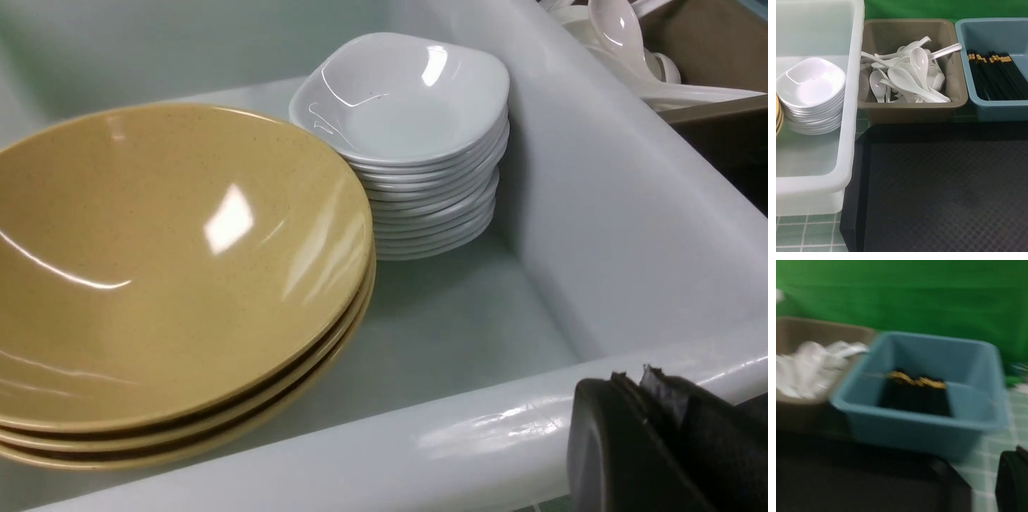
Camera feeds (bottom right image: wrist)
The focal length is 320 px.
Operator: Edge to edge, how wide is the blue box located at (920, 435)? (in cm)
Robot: About 22.9 centimetres across.
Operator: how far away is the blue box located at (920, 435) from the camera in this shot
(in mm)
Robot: Depth: 409 millimetres.
